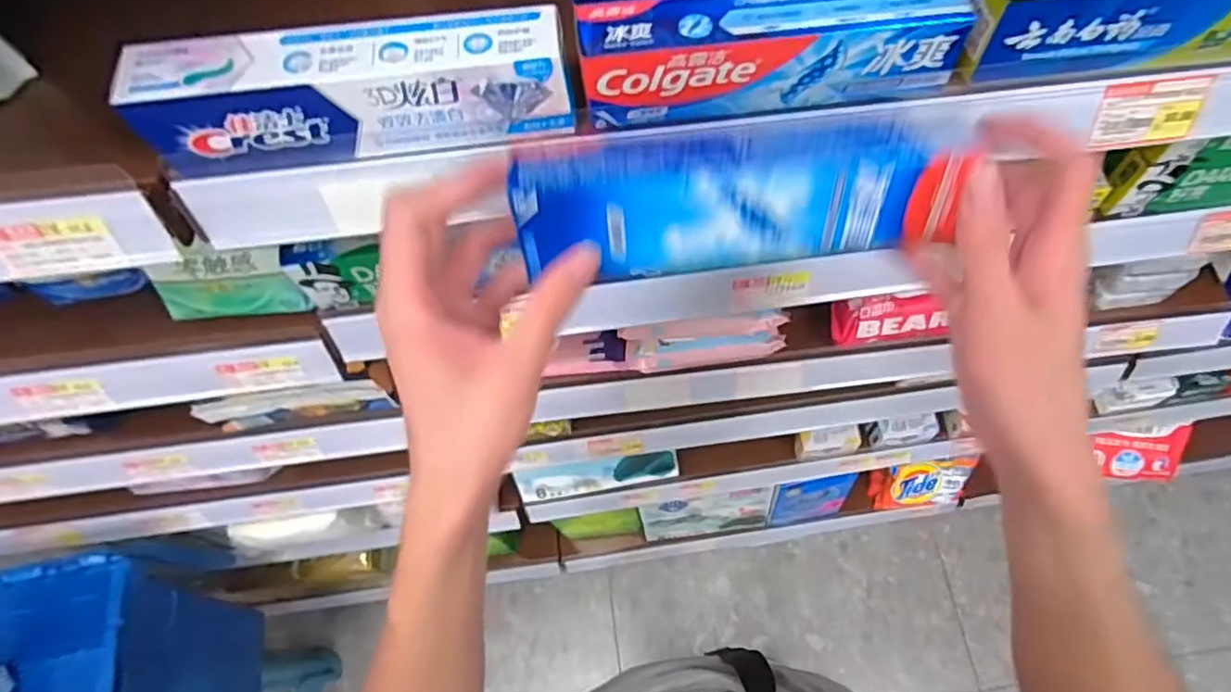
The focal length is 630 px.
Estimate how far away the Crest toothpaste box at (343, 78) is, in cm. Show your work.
Edges: (115, 113), (564, 70)
Real size ≈ 23.9 cm
Size in pixels = √((564 − 115)² + (113 − 70)²) = 451 px
Depth = focal length × real size / size in pixels = 630 × 23.9 / 451 = 33.4 cm
